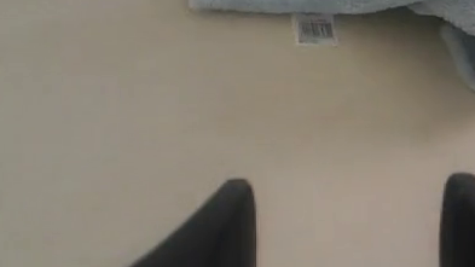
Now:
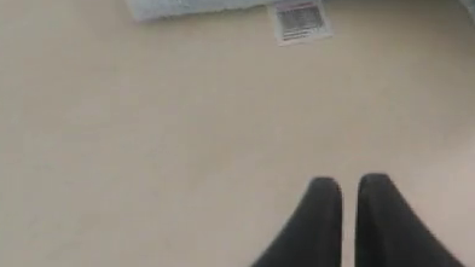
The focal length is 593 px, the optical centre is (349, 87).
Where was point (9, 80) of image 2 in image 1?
[94, 31]
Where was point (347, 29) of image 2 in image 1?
[351, 43]
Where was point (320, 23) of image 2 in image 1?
[330, 35]
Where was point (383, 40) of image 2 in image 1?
[378, 56]
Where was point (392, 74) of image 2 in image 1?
[381, 81]
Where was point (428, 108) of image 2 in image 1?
[406, 110]
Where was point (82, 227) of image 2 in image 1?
[128, 140]
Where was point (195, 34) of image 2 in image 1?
[235, 25]
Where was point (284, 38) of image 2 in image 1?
[301, 41]
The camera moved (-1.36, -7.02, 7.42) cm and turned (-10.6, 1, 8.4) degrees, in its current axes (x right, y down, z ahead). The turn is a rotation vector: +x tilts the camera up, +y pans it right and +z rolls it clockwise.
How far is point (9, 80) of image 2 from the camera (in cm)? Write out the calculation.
In image 1: (94, 31)
Lens distortion: small
Without the rotation = (94, 31) rotated by (10.6, -1, -8.4) degrees = (60, -43)
Parallax in y = -43 - 80 = -123 px
Pixels from centre = -43 - 87 = -130 px
Depth = (focal length × move down - pixels from centre × move ahead) / parallax = (593 × (-7.02) - (-130) × 7.42) / (-123) = (-4162.86 - (-964.6)) / (-123) = -3198.26 / (-123) = 26.0 cm
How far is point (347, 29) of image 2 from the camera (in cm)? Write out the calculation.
In image 1: (351, 43)
Lens distortion: small
Without the rotation = (351, 43) rotated by (10.6, -1, -8.4) degrees = (326, -69)
Parallax in y = -69 - 29 = -98 px
Pixels from centre = -69 - 87 = -156 px
Depth = (focal length × move down - pixels from centre × move ahead) / parallax = (593 × (-7.02) - (-156) × 7.42) / (-98) = (-4162.86 - (-1157.52)) / (-98) = -3005.34 / (-98) = 30.7 cm
